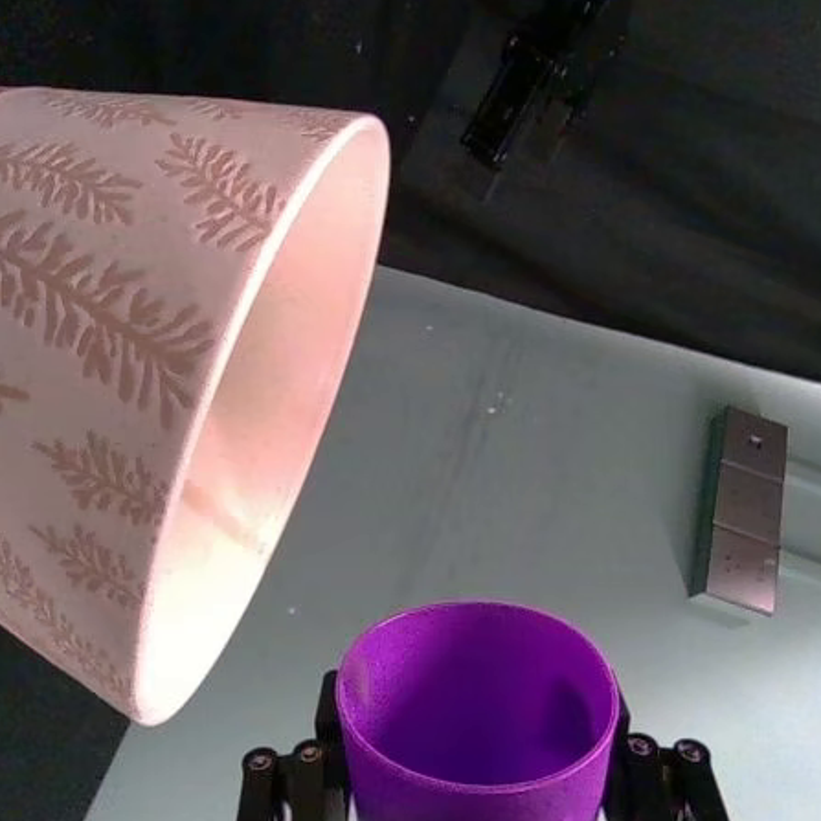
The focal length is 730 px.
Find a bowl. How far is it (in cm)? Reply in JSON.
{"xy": [109, 373], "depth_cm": 9.9}
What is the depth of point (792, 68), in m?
0.694
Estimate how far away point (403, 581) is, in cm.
79.8
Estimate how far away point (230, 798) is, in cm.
68.3
